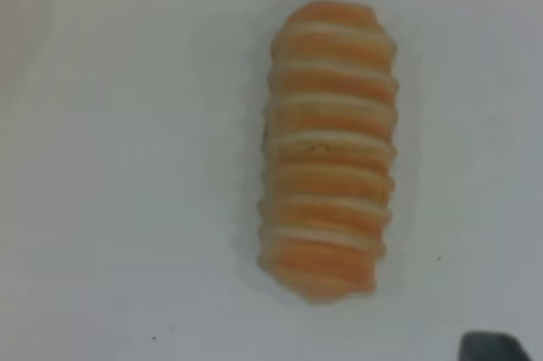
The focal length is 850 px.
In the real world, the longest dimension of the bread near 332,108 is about 0.15 m.
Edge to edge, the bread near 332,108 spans 0.06 m.
